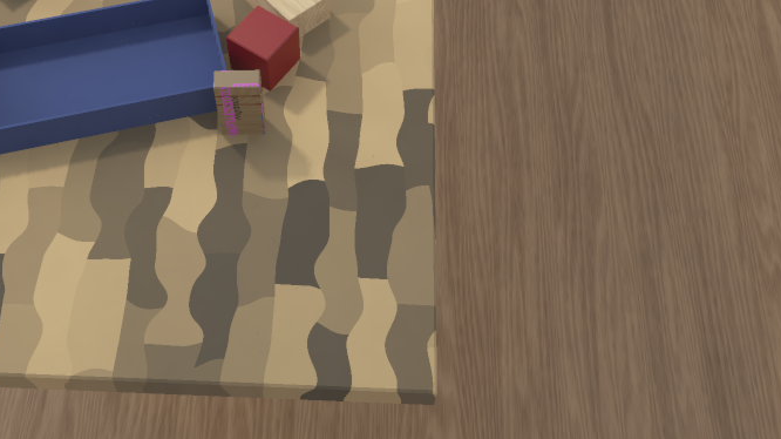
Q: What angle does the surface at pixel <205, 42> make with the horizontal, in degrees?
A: 0
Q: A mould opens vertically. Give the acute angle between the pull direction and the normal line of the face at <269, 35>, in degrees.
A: 0
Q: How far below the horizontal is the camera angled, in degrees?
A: 61
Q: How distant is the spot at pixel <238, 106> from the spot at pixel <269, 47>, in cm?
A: 6.4
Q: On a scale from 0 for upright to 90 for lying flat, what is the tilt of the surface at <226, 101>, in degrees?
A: 0
